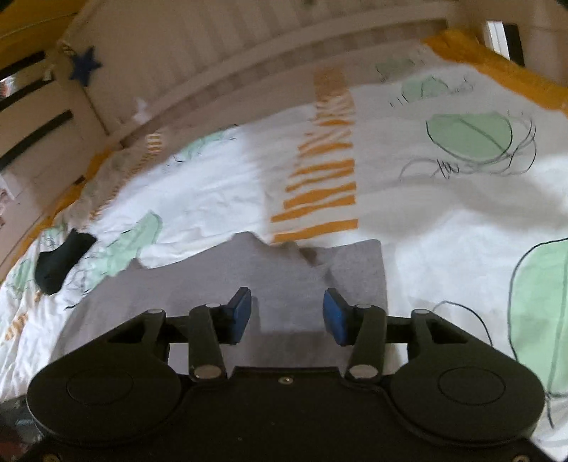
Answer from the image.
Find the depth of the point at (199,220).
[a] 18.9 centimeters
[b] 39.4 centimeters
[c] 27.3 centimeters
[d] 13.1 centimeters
b
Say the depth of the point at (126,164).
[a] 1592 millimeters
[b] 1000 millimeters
b
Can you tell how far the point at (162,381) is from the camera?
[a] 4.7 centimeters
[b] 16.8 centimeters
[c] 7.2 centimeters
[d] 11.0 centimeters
a
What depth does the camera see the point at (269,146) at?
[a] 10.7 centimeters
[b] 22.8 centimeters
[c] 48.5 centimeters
c
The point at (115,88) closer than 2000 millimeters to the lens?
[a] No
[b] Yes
b
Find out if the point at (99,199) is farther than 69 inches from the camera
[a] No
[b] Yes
a
